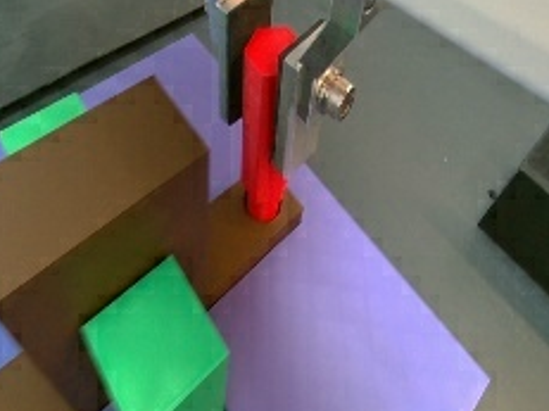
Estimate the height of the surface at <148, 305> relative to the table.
10.7 centimeters
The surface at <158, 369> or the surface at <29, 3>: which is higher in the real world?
The surface at <158, 369>
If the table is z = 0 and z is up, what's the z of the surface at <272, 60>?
12.4 centimeters
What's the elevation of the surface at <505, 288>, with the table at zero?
0.0 centimeters
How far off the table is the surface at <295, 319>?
5.2 centimeters
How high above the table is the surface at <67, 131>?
12.9 centimeters
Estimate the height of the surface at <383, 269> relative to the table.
5.2 centimeters
